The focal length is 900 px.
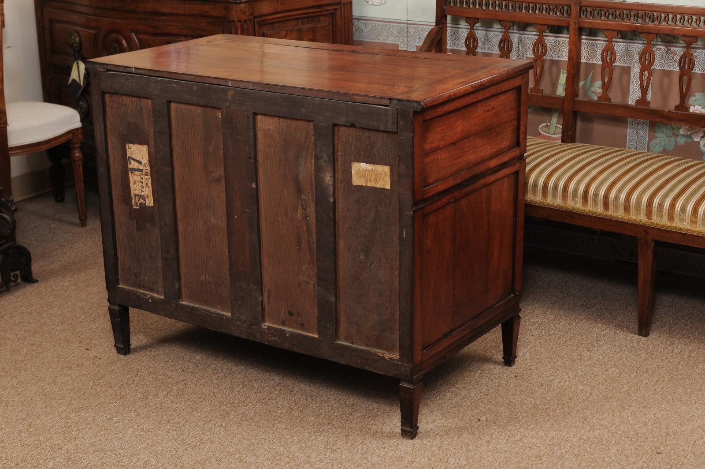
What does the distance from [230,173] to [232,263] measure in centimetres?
26

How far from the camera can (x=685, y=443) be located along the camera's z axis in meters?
2.28

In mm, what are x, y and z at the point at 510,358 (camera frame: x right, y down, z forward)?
(472, 370, 2676)

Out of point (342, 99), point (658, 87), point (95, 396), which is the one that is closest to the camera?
point (342, 99)

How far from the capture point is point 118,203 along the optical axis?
104 inches

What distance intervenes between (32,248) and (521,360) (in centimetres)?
210

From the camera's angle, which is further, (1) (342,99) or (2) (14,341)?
(2) (14,341)

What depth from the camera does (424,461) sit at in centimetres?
222

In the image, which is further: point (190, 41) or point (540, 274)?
point (540, 274)

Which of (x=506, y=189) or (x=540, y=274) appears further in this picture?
(x=540, y=274)

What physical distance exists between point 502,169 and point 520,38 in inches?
50.3

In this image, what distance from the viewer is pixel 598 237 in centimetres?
346

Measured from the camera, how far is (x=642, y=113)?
3186 mm

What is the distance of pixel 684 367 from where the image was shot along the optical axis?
8.73 feet

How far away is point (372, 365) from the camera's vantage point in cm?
230

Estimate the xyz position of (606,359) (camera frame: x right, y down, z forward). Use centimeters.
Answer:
(77, 38, 272)

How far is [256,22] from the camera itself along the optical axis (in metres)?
3.51

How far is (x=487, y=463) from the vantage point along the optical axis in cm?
220

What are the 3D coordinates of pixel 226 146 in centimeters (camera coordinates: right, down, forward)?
(-33, -23, 237)

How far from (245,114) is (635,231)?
1.28m

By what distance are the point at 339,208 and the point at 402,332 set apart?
34 cm

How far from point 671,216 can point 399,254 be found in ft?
3.26

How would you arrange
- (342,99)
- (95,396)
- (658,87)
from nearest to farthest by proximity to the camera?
(342,99) < (95,396) < (658,87)
